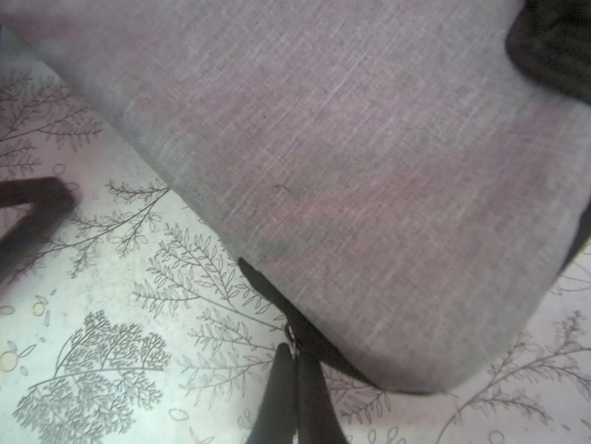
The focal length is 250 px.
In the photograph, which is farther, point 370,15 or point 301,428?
point 370,15

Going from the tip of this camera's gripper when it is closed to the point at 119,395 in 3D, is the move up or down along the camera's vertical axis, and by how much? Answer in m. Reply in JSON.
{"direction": "down", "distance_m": 0.027}

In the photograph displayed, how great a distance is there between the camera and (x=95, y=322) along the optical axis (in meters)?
0.12

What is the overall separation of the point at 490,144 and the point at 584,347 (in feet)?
0.36

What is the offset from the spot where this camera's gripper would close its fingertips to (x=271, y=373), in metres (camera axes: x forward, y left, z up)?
(-0.017, 0.008, 0.005)

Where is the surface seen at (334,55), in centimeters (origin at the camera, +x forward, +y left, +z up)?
(9.1, -1.4, 5.7)

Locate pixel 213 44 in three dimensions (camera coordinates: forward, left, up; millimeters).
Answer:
(99, 33, 66)

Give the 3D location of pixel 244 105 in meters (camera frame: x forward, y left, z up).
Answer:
(0.099, 0.020, 0.043)

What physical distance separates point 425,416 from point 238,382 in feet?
0.29

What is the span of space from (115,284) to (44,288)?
37 mm

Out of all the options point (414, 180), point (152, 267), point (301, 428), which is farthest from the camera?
point (152, 267)

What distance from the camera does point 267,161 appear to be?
0.337 ft

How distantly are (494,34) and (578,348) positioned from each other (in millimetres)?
135

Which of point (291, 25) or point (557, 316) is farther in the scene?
point (557, 316)

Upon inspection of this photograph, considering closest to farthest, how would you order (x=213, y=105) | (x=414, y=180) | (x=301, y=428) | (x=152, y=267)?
1. (x=301, y=428)
2. (x=414, y=180)
3. (x=213, y=105)
4. (x=152, y=267)

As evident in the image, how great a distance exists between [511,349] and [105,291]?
200mm

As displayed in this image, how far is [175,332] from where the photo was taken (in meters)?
0.12

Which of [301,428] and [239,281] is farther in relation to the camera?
[239,281]

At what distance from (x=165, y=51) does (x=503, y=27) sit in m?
0.13

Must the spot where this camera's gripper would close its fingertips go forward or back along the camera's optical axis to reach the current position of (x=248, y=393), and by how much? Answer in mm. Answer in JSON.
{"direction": "forward", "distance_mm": 22}

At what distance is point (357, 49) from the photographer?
0.09 metres

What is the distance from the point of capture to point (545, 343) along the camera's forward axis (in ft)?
0.39

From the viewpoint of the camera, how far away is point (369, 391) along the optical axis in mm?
117

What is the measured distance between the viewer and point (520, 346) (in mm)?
117

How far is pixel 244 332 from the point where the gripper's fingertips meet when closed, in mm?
36

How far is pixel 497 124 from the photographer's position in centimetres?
8.5

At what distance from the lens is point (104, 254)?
5.03 inches
